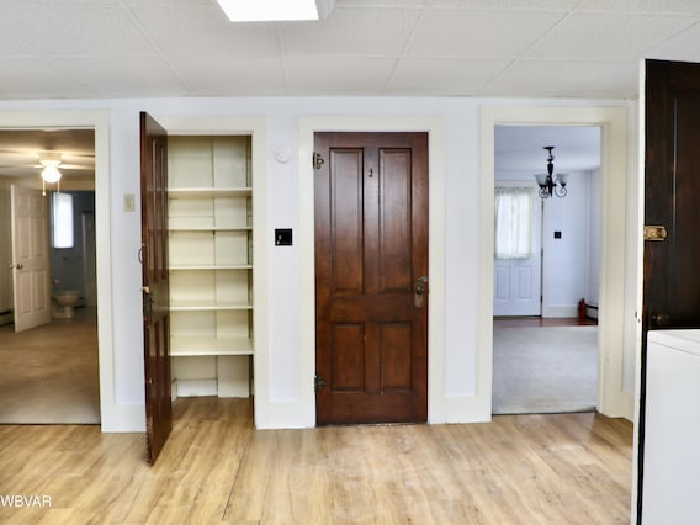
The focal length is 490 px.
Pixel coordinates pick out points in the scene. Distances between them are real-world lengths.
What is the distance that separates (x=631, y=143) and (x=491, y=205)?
108 centimetres

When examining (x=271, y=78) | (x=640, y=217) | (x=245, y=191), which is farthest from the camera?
(x=245, y=191)

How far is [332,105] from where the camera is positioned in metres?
3.27

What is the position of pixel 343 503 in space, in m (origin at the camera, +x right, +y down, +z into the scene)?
(-0.03, 1.17, 2.36)

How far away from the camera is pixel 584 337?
247 inches

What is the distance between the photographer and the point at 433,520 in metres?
2.21

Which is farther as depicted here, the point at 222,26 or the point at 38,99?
the point at 38,99

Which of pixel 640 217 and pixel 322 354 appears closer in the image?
pixel 640 217

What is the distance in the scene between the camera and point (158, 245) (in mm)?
2973

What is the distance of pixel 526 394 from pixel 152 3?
12.1 ft

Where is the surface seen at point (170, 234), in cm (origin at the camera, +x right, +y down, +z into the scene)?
(-142, -22, 384)

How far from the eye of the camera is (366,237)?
3.30 meters

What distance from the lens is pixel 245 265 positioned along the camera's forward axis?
363 centimetres

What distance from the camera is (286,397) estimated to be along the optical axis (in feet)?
10.9

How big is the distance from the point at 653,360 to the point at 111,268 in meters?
3.10

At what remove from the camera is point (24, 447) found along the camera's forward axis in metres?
2.97

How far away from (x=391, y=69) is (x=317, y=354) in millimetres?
1867

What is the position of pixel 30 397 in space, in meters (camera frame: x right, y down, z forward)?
(-2.57, 1.09, 3.89)

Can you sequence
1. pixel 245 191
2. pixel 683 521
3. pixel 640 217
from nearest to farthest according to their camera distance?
1. pixel 683 521
2. pixel 640 217
3. pixel 245 191

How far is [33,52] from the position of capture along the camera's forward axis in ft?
8.03

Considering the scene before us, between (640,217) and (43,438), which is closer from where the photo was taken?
(640,217)

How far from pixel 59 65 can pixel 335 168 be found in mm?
1678

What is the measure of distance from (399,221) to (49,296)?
22.4 ft
